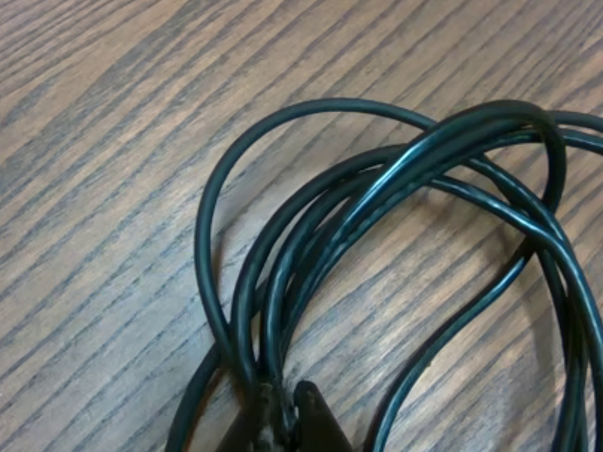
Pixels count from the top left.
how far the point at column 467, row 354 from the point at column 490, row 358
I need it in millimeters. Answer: 7 millimeters.
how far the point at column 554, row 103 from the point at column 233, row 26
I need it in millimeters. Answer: 124 millimeters.
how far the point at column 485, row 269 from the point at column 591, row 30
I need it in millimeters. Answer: 116 millimeters.
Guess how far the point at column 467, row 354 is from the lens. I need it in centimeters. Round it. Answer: 15 centimeters.
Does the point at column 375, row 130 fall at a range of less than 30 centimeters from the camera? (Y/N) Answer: Y.
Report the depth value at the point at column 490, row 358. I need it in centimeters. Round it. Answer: 15 centimeters.
